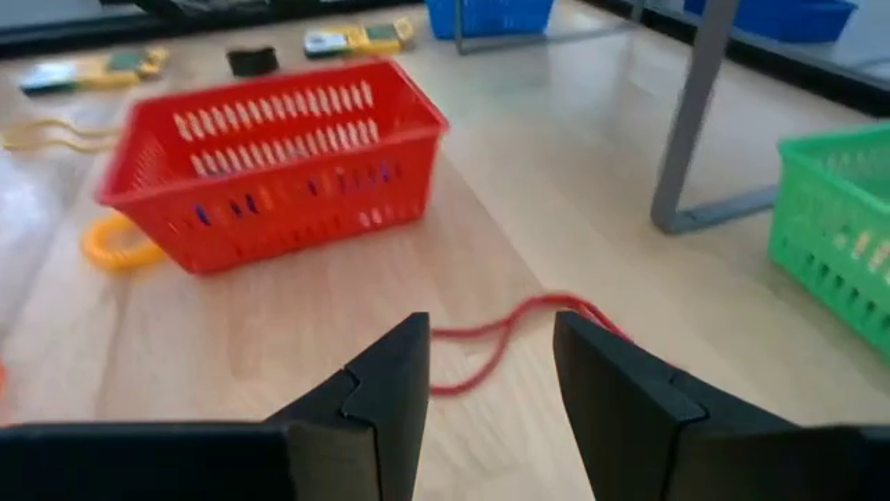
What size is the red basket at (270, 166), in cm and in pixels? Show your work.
True span ≈ 14.4 cm
Opposite edges: (99, 201), (440, 137)
Span in the image = sqrt((440 - 99)^2 + (201 - 137)^2) = 347 px
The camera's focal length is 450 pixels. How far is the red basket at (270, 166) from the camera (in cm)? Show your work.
Distance = focal length * true span / span in the image = 450 * 14.4 / 347 = 18.7 cm
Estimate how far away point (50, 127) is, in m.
0.37
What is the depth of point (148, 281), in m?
0.23
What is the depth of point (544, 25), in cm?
49.6
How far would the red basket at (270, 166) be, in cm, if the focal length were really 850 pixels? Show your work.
Distance = focal length * true span / span in the image = 850 * 14.4 / 347 = 35.3 cm
